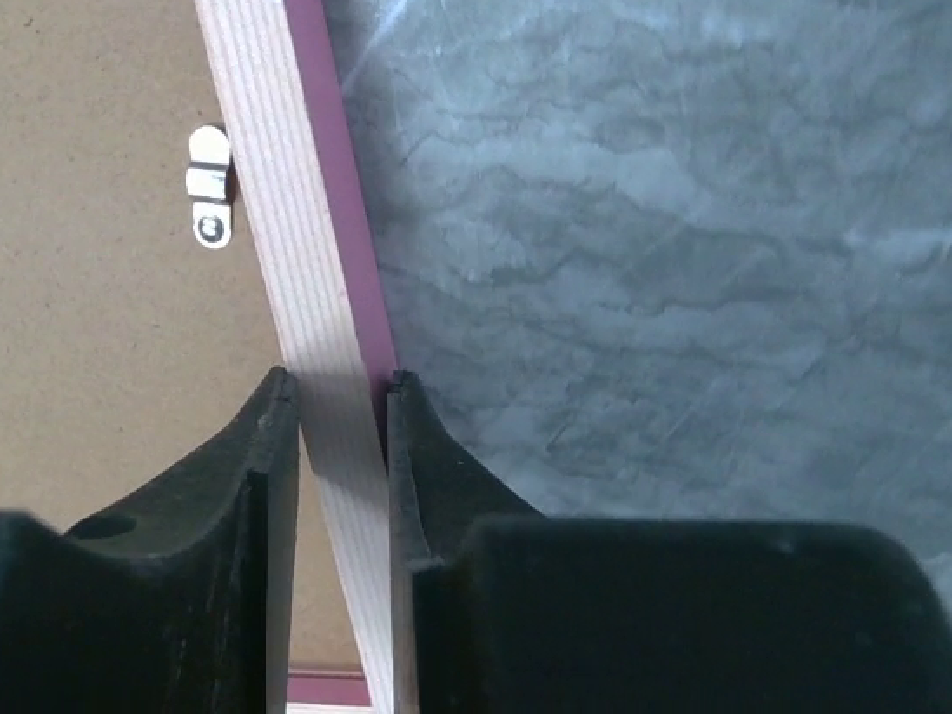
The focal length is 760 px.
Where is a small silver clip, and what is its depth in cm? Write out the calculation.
Pixel: (212, 167)
Edge pixels: (210, 125), (210, 249)
Size in the image = 249 - 125 = 124 px
Physical size ≈ 2.5 cm
Distance from the camera = focal length · physical size / size in the image = 760 · 2.5 / 124 = 15.3 cm
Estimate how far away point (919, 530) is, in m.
0.141
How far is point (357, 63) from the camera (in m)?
0.138
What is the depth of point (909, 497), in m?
0.140
